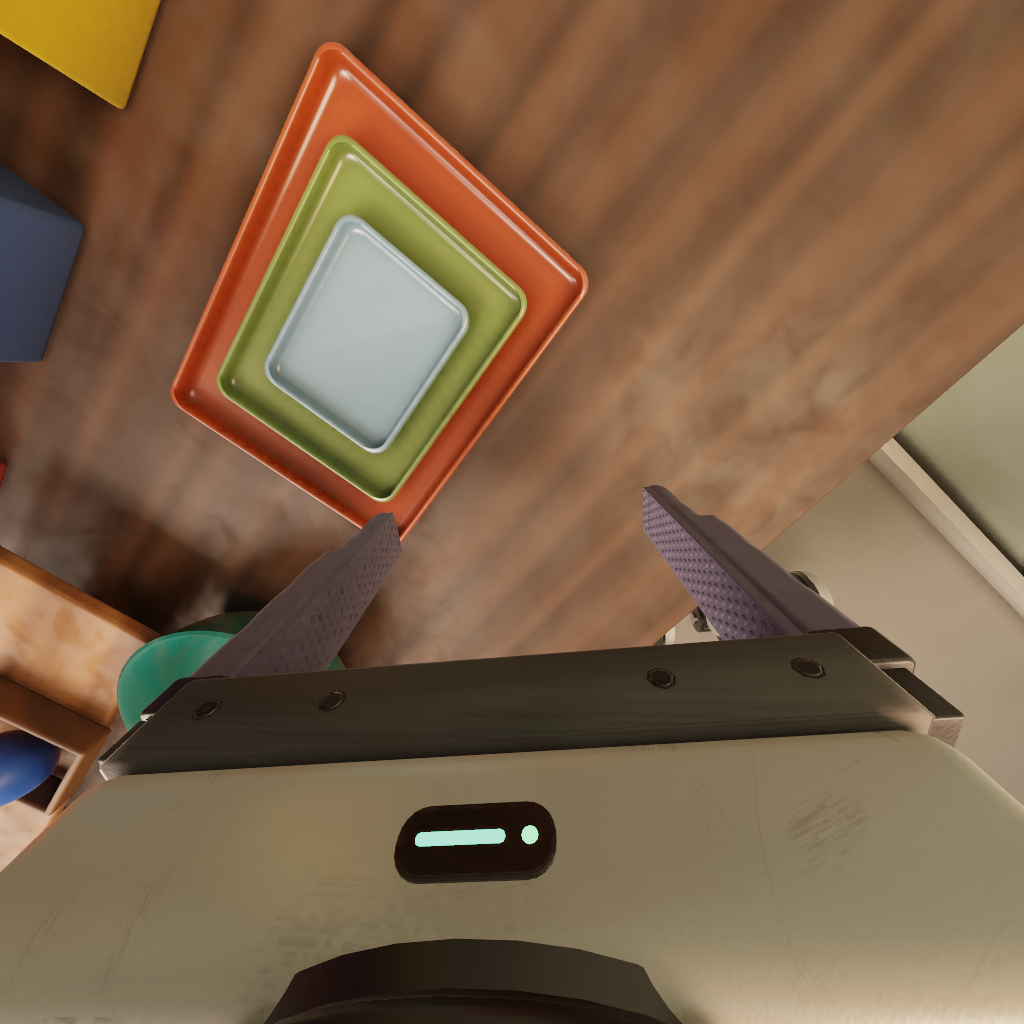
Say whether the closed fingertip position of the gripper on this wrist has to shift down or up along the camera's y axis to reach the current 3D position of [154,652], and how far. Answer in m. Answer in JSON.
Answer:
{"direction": "down", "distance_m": 0.086}

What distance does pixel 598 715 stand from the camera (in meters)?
0.062

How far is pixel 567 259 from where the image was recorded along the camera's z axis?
202 mm

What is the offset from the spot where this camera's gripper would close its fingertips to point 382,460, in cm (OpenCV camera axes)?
(-8.5, -3.7, 4.2)

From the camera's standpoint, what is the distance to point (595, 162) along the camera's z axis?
20.0 cm

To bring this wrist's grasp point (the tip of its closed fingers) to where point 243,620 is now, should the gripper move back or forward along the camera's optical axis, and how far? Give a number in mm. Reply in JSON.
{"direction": "forward", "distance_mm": 46}

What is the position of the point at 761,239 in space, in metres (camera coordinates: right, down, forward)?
(0.132, -0.144, 0.209)

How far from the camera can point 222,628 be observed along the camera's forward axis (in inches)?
9.44

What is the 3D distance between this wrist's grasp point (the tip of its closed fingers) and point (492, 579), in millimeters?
91

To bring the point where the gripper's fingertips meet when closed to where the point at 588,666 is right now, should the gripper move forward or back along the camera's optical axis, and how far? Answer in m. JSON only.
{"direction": "back", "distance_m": 0.136}

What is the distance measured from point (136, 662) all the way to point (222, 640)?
0.051m

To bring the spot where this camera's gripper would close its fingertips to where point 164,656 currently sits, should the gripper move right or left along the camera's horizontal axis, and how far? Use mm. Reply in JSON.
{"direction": "left", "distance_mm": 240}

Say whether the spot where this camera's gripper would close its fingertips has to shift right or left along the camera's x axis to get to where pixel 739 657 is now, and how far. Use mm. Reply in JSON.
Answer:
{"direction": "right", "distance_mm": 37}

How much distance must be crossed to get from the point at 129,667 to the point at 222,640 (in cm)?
5.3

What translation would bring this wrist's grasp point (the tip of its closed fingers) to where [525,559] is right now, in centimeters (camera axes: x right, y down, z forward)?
(0.6, 2.9, 7.1)

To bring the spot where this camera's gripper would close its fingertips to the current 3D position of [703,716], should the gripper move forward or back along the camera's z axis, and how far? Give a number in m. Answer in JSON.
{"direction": "back", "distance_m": 0.149}

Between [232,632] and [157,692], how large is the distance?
0.106m

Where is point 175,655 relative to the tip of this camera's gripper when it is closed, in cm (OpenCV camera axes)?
(-24.1, 9.7, 7.1)

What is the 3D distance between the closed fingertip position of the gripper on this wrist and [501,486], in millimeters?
58

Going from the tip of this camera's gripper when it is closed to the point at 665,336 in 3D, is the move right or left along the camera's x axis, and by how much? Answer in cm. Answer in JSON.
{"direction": "right", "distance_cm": 8.5}
